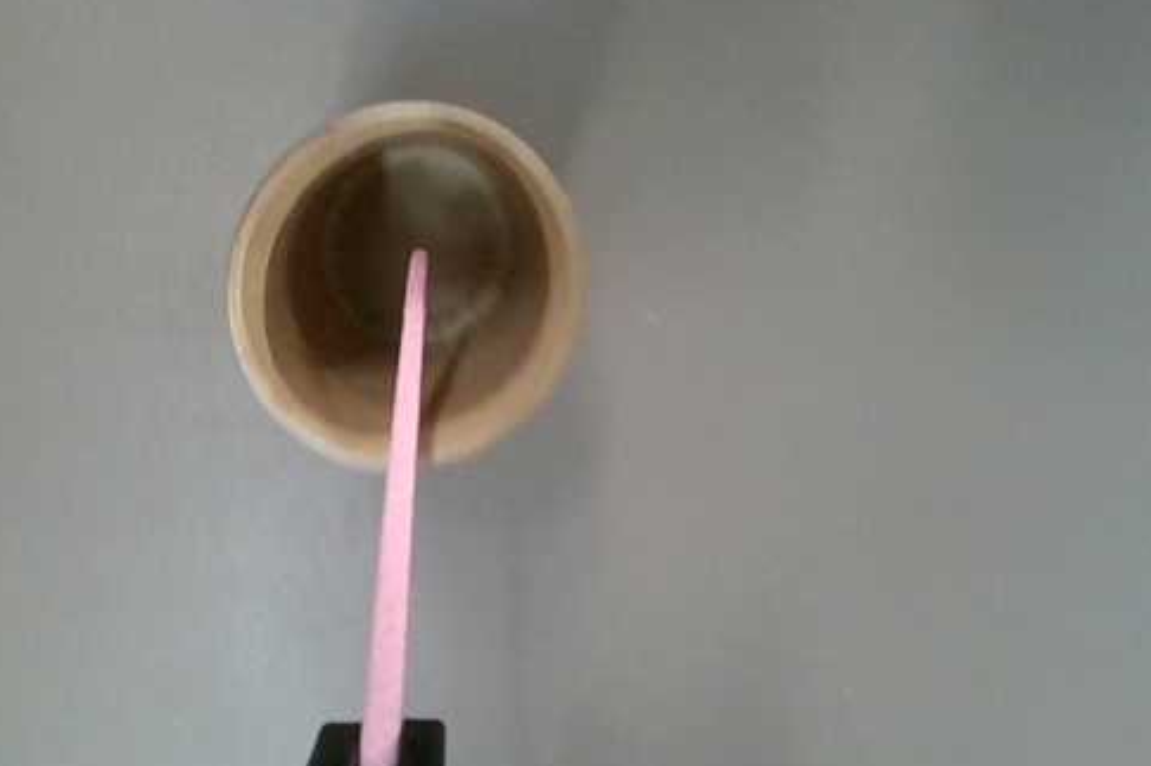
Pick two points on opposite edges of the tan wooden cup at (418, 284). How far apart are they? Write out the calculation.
Real span ≈ 7.9 cm
Edge pixels: (229, 284), (582, 284)
Span in the image = 582 - 229 = 353 px
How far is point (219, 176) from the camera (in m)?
0.32
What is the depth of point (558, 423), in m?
0.34
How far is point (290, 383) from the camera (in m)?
0.21
